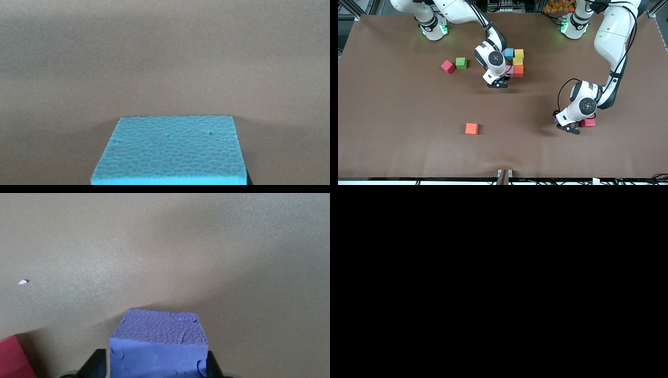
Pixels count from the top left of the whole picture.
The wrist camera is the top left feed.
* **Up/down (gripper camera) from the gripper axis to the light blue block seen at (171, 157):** up
